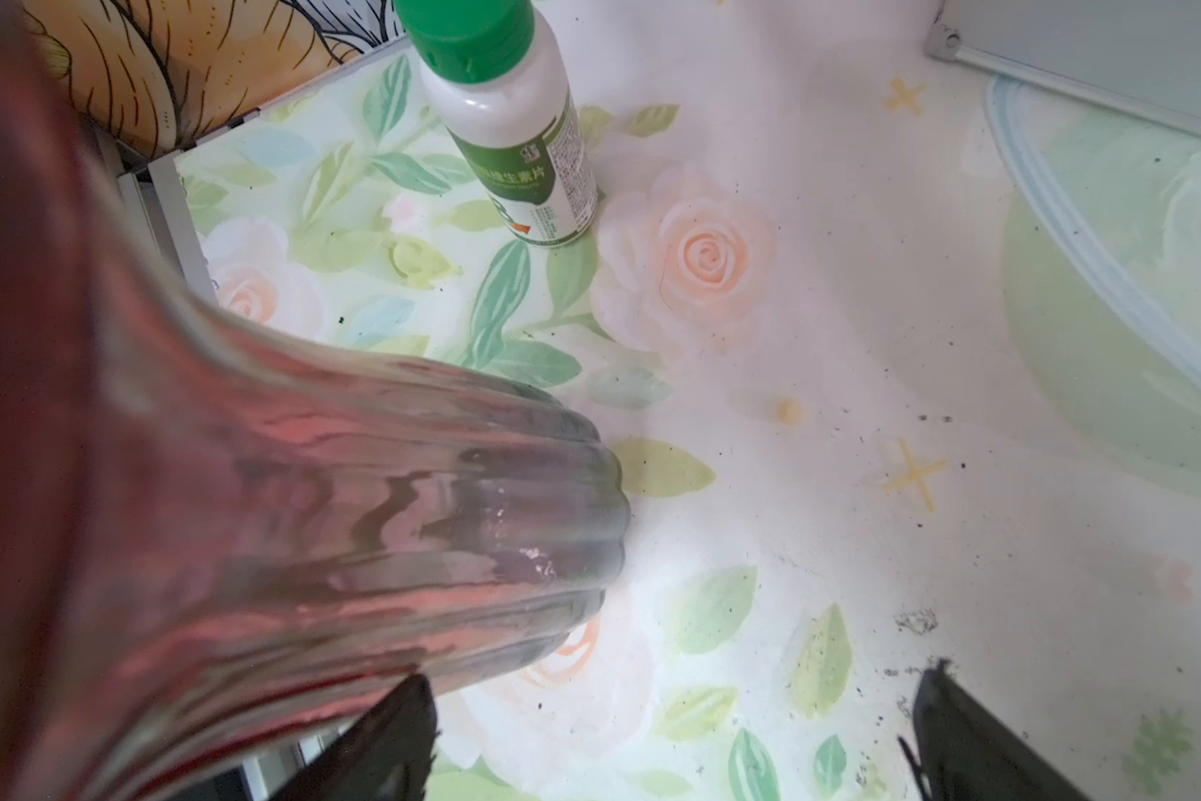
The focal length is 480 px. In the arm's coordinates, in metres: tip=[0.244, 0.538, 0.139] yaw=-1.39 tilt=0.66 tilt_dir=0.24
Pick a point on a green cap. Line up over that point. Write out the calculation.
Green cap: pixel (467, 21)
Where the gripper would land: (685, 595)
Gap right in the image ≈ -0.067 m
Gap up in the image ≈ 0.172 m
Image right, in the arm's axes = (cos(yaw), sin(yaw)) = (cos(-1.39), sin(-1.39)) = (0.180, -0.984)
Image up, in the arm's axes = (-sin(yaw), cos(yaw)) = (0.984, 0.180)
Move = gap right * image right + gap up * image up = -0.067 * (0.180, -0.984) + 0.172 * (0.984, 0.180) = (0.157, 0.097) m
Goal = tip + move = (0.244, 0.538) + (0.157, 0.097) = (0.401, 0.635) m
Length of the move = sqrt(0.157^2 + 0.097^2) = 0.185 m
Lined up before the move (within 0.02 m)? 0.185 >= 0.02, so no
